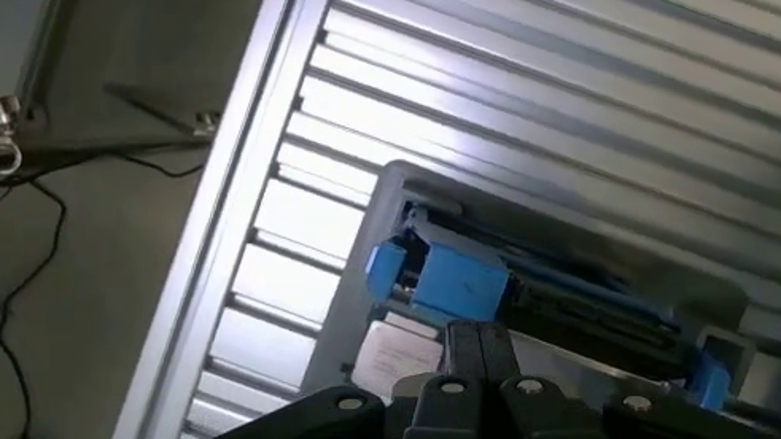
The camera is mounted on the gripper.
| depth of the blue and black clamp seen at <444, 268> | 19.2 centimeters |
